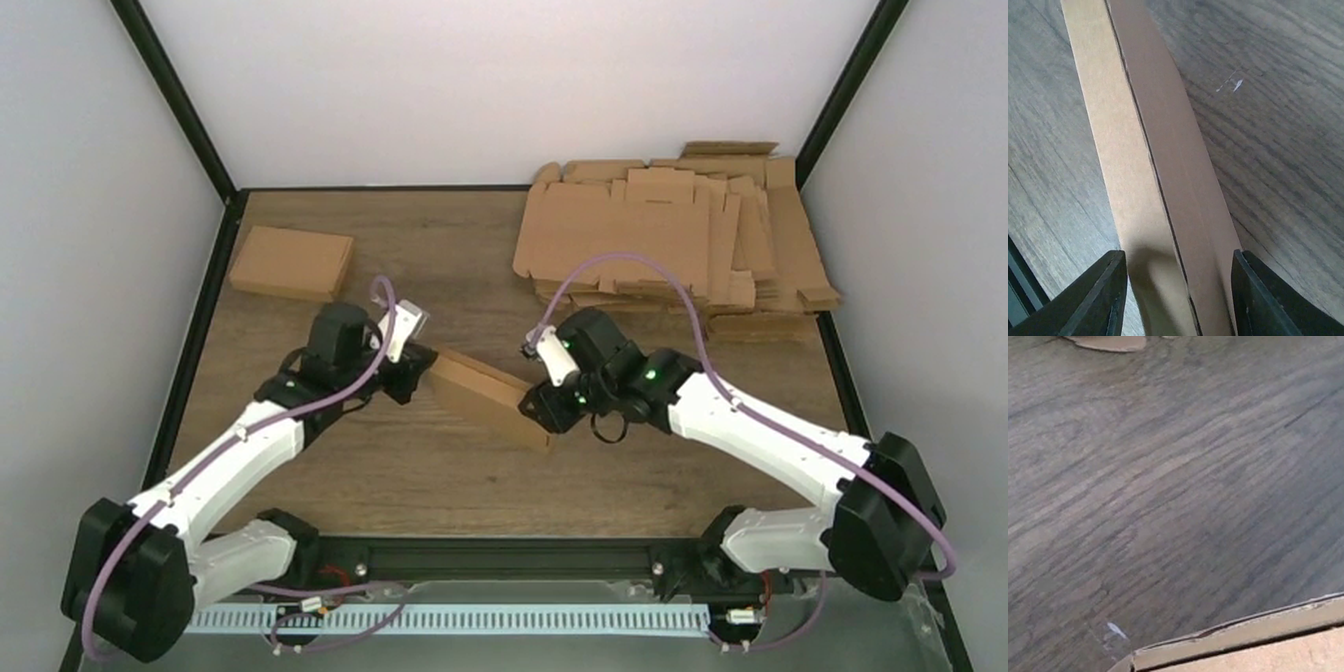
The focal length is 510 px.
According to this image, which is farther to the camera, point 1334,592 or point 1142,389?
point 1142,389

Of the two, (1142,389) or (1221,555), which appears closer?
(1221,555)

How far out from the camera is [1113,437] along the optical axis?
0.312m

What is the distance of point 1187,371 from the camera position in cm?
36.1

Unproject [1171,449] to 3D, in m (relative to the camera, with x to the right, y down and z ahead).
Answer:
(-0.003, -0.034, 0.320)

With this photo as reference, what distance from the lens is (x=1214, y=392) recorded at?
358 mm

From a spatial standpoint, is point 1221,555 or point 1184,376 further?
point 1184,376

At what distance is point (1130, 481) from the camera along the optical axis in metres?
0.298

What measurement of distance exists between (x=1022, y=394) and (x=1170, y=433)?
0.312 ft

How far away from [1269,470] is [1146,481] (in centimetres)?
8.3

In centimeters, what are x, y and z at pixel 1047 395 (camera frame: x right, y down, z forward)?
(-8.1, -6.8, 31.5)

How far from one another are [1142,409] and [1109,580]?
0.124 meters

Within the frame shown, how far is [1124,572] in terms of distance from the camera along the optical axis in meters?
0.267

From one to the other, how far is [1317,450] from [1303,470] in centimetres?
2.4

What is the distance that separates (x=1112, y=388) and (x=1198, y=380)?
63 mm

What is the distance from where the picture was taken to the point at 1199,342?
0.380 meters

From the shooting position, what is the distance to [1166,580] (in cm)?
27.1

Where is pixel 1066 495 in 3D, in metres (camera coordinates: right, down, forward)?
(-0.062, -0.005, 0.281)

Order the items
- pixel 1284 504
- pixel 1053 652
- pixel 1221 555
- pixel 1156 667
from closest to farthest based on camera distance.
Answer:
pixel 1156 667 → pixel 1053 652 → pixel 1221 555 → pixel 1284 504

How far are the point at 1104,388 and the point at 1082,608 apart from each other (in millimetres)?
152

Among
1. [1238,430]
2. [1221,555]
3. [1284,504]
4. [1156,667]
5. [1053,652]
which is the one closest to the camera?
[1156,667]

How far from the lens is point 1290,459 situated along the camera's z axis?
34.4 centimetres

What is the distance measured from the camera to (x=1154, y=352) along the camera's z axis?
0.362 metres
